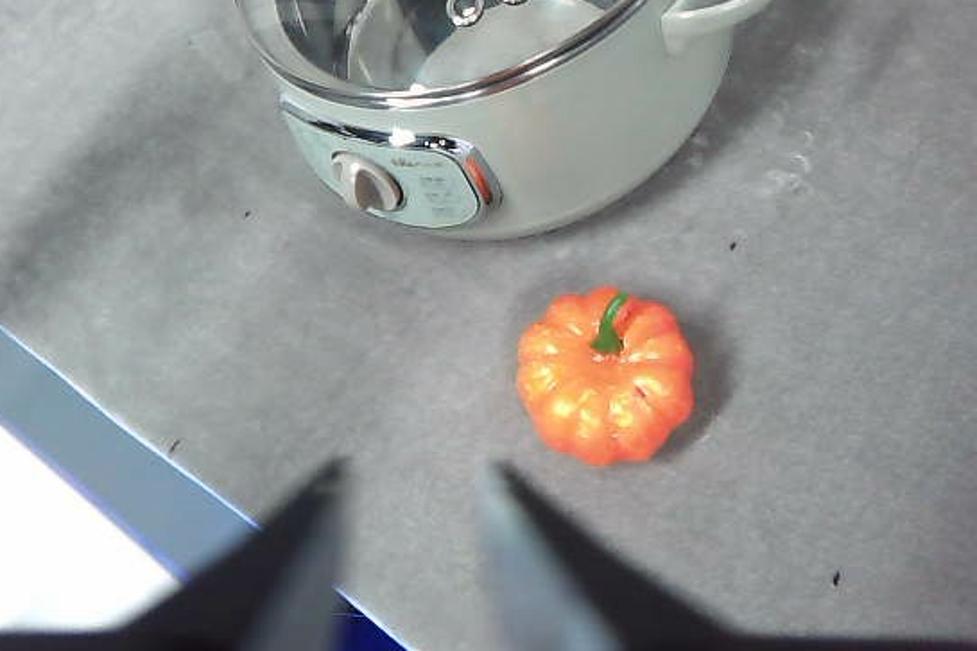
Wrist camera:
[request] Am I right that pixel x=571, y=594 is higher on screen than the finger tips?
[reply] Nope.
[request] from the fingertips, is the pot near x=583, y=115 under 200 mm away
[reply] nope
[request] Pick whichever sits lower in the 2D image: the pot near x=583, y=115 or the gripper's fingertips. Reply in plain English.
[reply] The gripper's fingertips are lower in the 2D image.
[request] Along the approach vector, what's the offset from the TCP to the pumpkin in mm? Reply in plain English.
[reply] The pumpkin: 205 mm.
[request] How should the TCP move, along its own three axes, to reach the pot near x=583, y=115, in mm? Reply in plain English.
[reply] Move 74 mm to the right, 27 mm up and 251 mm forward.
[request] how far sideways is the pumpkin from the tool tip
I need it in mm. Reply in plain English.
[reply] Probably 83 mm to the right.
